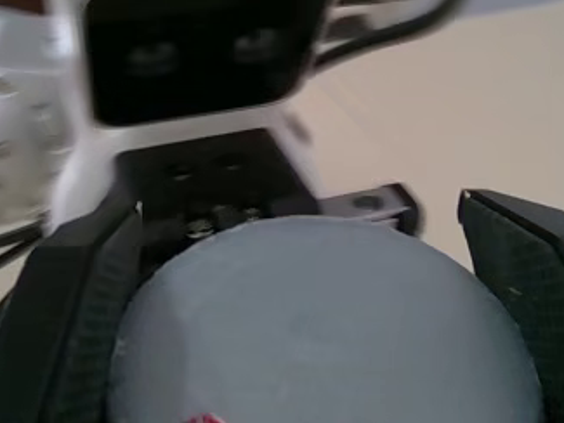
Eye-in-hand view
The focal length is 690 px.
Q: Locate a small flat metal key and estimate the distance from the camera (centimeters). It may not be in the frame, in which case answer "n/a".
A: n/a
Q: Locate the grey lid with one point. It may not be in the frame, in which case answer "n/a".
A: 314,371
